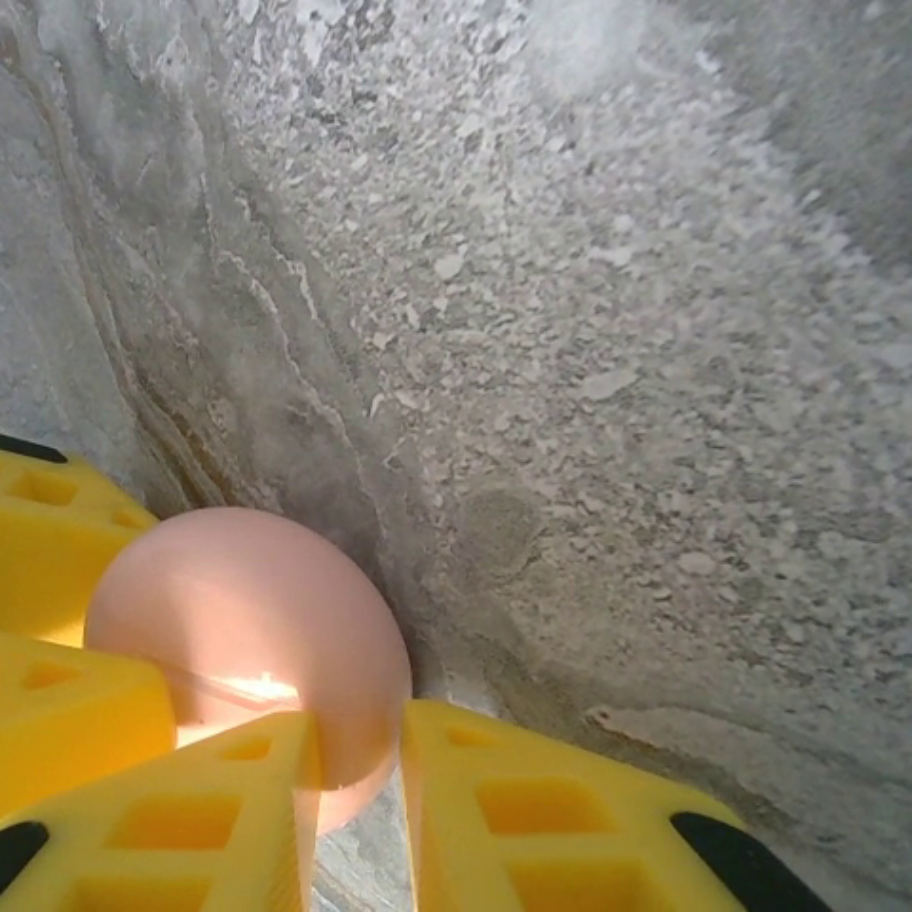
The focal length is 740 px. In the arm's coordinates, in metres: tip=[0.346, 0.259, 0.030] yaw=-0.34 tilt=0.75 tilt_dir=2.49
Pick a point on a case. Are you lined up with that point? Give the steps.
Case: pixel (242, 616)
Going straight down, the gripper lands at: (356, 737)
Error right in the image ≈ -0.013 m
Error up in the image ≈ 0.015 m
Image right, in the arm's axes = (cos(yaw), sin(yaw)) = (cos(-0.34), sin(-0.34)) = (0.943, -0.333)
Image up, in the arm's axes = (-sin(yaw), cos(yaw)) = (0.333, 0.943)
Move = error right · image right + error up · image up = -0.013 · (0.943, -0.333) + 0.015 · (0.333, 0.943) = (-0.007, 0.018) m
New position = tip + move = (0.346, 0.259) + (-0.007, 0.018) = (0.339, 0.277) m
Length of the move = √((-0.007)² + 0.018²) = 0.019 m
Lined up (within 0.02 m)? 0.019 < 0.02, so yes
